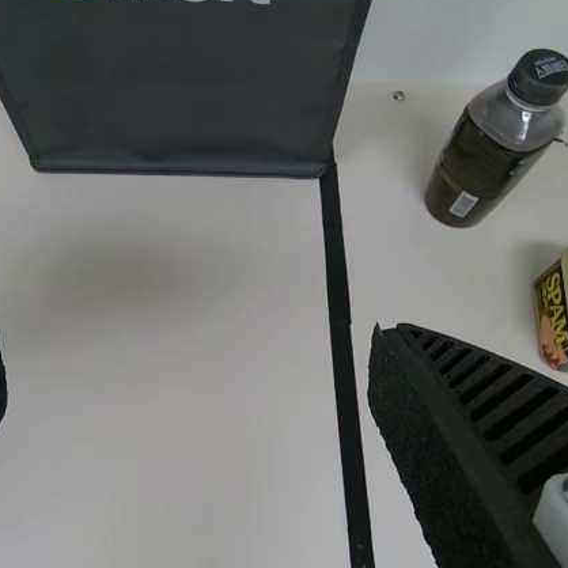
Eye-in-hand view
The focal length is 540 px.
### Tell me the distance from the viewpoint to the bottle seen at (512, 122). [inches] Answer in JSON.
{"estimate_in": 16.1}

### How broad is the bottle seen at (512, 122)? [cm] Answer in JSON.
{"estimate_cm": 7.2}

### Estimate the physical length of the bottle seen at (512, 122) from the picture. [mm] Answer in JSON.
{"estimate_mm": 163}

